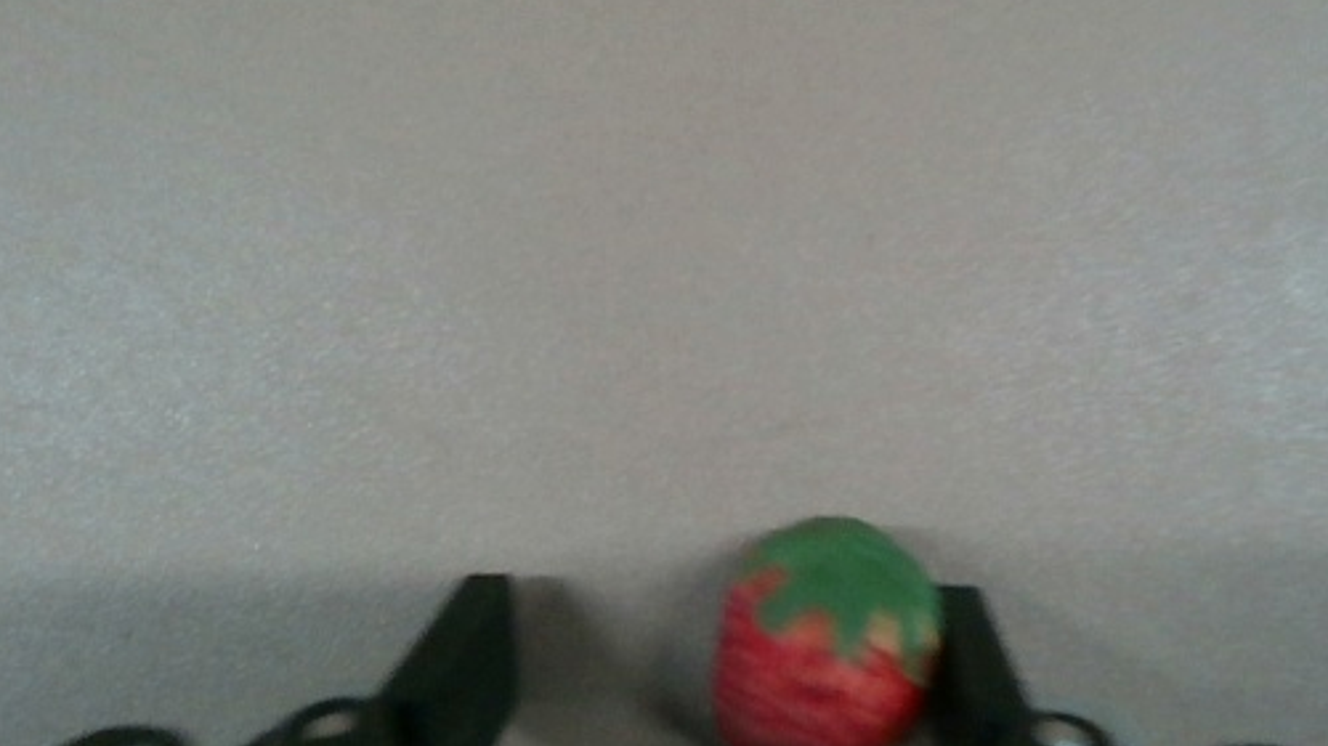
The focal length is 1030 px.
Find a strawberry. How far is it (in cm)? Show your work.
Pixel: (832, 614)
Edge pixels: (721, 630), (932, 656)
Span in the image = sqrt((932 - 721)^2 + (656 - 630)^2) = 213 px
Physical span: about 2.8 cm
Distance from the camera = focal length * physical span / span in the image = 1030 * 2.8 / 213 = 13.5 cm
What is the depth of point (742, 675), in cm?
13.2
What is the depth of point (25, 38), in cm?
17.7
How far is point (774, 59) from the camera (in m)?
0.172
